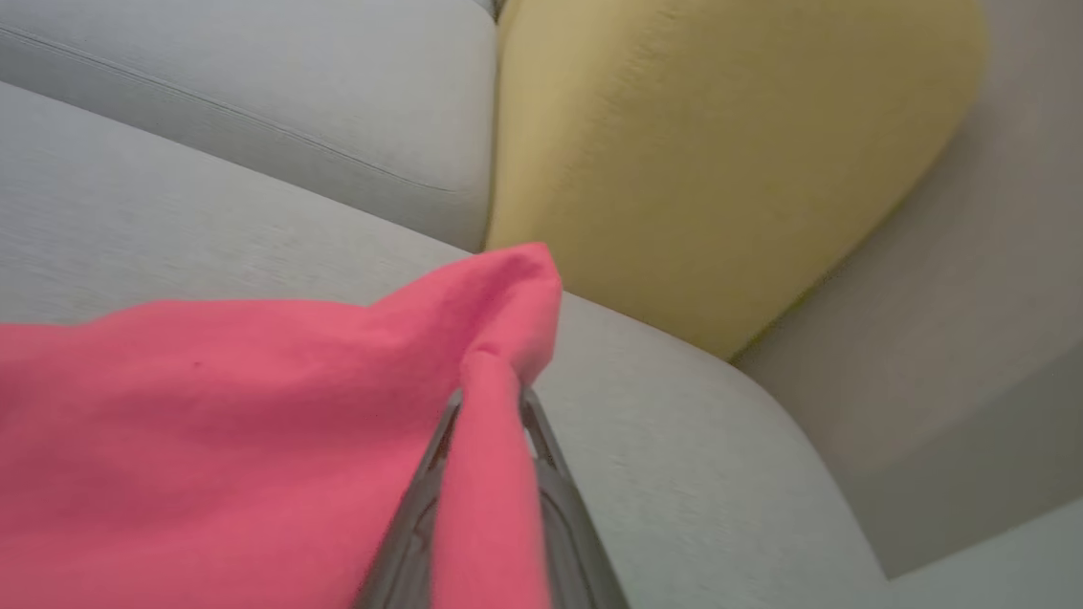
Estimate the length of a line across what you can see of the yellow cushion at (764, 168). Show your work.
True size ≈ 39.9 cm
Edges: (496, 168), (925, 168)
Size in the image = 925 − 496 = 429 px
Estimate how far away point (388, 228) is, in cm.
33.2
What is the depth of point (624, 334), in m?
0.365
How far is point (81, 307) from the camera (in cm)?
17.6
